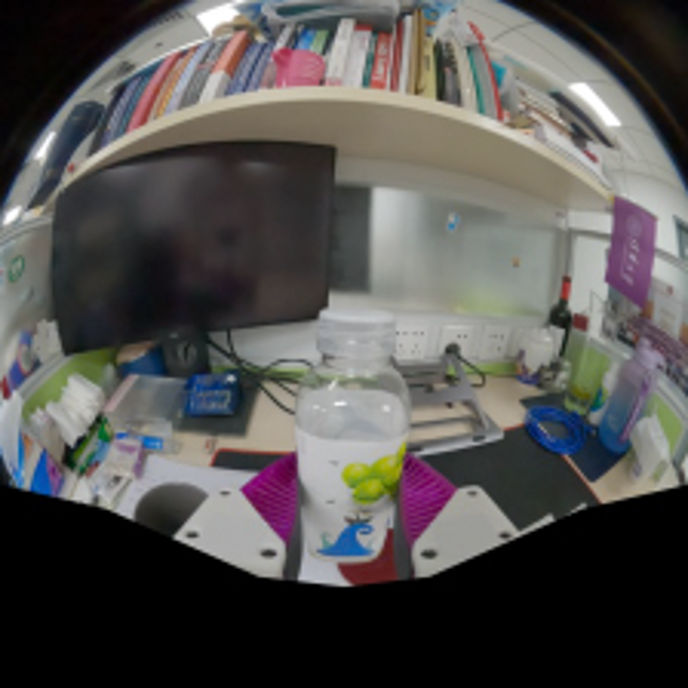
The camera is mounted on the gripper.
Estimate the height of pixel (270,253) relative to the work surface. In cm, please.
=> 26.8
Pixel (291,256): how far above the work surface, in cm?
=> 26.2
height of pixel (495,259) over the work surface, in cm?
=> 28.2
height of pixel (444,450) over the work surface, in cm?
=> 0.0
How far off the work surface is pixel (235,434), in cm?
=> 0.0
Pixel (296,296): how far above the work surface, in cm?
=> 19.3
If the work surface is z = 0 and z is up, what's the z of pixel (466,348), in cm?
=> 7.3
